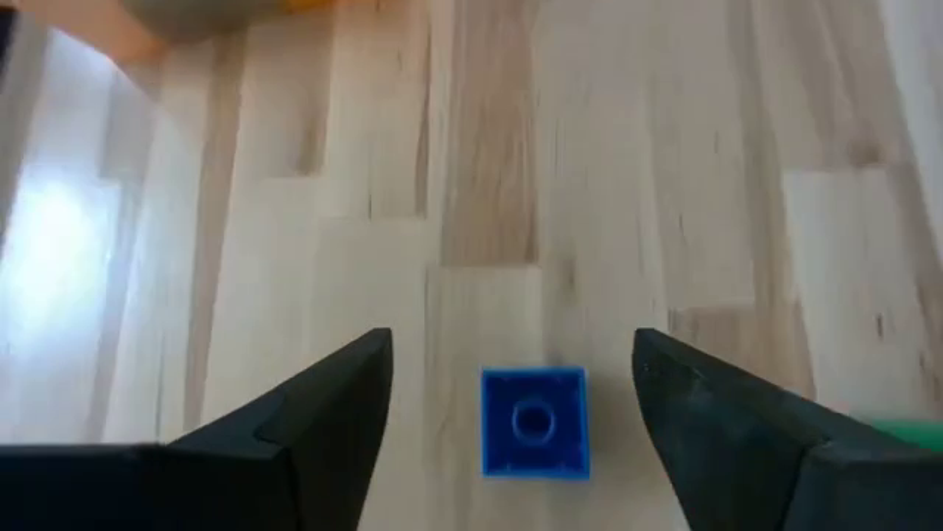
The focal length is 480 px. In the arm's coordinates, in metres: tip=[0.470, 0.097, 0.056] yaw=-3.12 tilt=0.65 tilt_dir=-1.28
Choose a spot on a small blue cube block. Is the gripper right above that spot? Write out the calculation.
Small blue cube block: pixel (534, 422)
Going straight down, the gripper lands at: (534, 365)
Error right in the image: about 0.000 m
Error up in the image: about -0.017 m
Image right, in the arm's axes = (cos(yaw), sin(yaw)) = (cos(-3.12), sin(-3.12)) = (-1.000, -0.022)
Image up, in the arm's axes = (-sin(yaw), cos(yaw)) = (0.022, -1.000)
Move = error right * image right + error up * image up = 0.000 * (-1.000, -0.022) + (-0.017) * (0.022, -1.000) = (0.000, 0.017) m
Goal = tip + move = (0.470, 0.097) + (0.000, 0.017) = (0.470, 0.114) m
Distance to move = sqrt(0.000^2 + 0.017^2) = 0.017 m
Lined up (within 0.02 m)? 0.017 < 0.02, so yes
